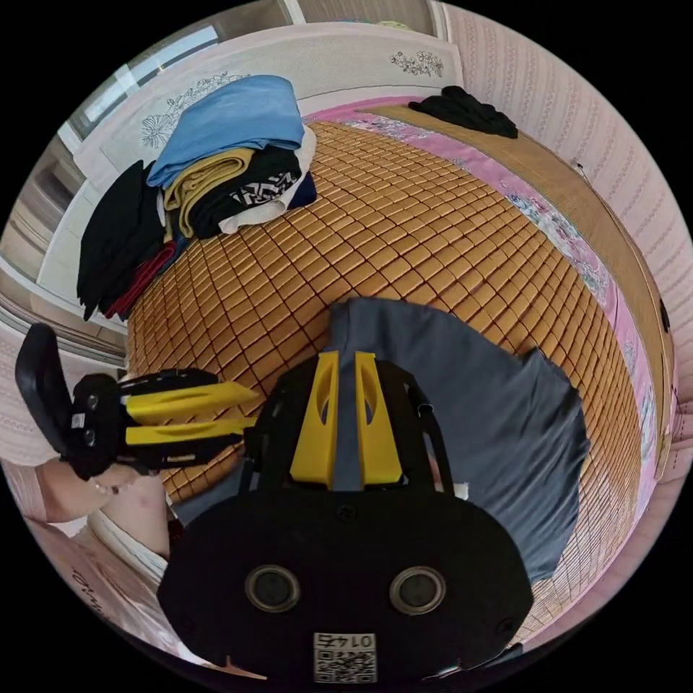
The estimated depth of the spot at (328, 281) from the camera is 22 centimetres.
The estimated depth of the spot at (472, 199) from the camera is 23 centimetres.
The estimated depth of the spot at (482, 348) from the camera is 18 centimetres.
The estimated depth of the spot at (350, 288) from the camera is 21 centimetres.
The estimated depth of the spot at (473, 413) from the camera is 17 centimetres.
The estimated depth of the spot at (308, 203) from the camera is 25 centimetres.
